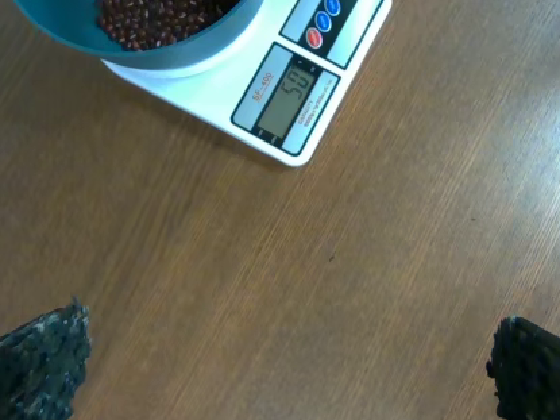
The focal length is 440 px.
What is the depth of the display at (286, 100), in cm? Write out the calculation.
Physical size ≈ 5.1 cm
Edges: (269, 131), (304, 70)
Apparent size = √((304 - 269)² + (131 - 70)²) = 70 px
Distance = focal length · physical size / apparent size = 440 · 5.1 / 70 = 32.1 cm
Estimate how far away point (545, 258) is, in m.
0.307
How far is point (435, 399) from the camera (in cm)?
29.6
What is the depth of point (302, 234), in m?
0.318
